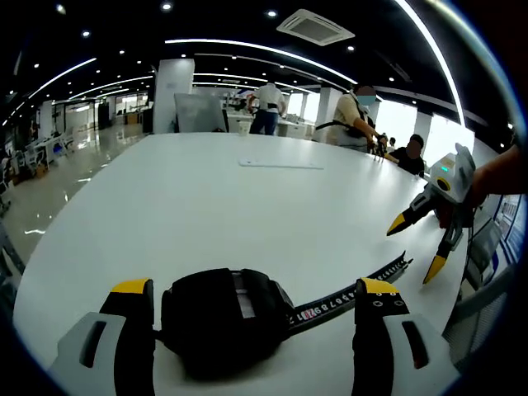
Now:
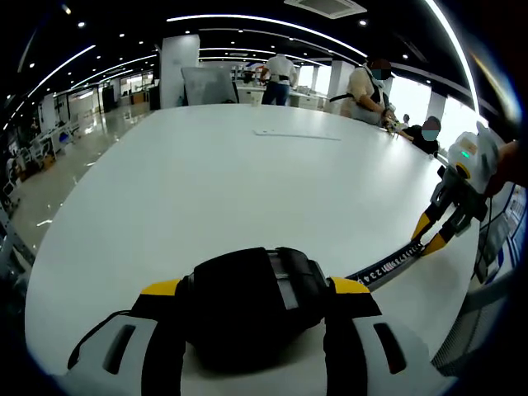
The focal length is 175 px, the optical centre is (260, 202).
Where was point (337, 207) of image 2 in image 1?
[315, 235]
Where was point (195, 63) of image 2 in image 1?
[189, 87]
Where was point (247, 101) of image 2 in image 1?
[236, 129]
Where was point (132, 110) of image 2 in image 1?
[125, 131]
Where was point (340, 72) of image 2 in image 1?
[328, 99]
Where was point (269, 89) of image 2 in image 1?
[258, 118]
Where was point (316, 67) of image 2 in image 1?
[305, 94]
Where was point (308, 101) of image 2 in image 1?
[297, 130]
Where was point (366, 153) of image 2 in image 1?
[349, 181]
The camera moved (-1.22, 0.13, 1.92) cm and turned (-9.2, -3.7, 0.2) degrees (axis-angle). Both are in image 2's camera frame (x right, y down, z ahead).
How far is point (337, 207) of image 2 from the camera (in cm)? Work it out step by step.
Match in image 1: (315, 235)
Lens distortion: too large to triangulate
Depth by eye: about 25.0 cm
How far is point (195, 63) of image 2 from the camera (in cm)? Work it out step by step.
Match in image 1: (189, 87)
Lens distortion: too large to triangulate
Depth by eye: about 288.5 cm
